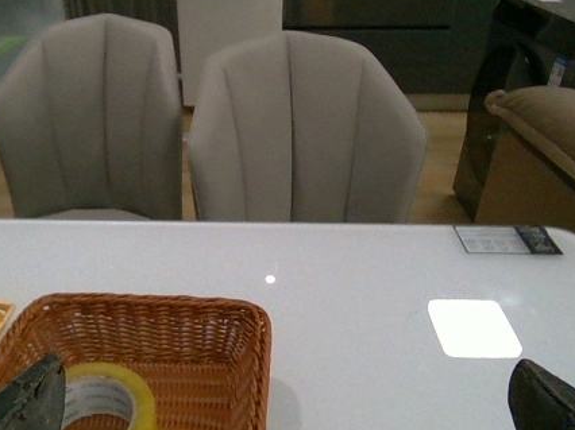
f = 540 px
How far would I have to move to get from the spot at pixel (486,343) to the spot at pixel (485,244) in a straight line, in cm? about 22.0 centimeters
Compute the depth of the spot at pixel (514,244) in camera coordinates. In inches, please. about 31.9 inches
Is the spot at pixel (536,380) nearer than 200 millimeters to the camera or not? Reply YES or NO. YES
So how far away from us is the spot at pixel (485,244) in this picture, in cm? about 80.6 centimeters
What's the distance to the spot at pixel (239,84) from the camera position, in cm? about 100.1 centimeters
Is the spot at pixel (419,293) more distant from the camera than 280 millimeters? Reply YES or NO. YES
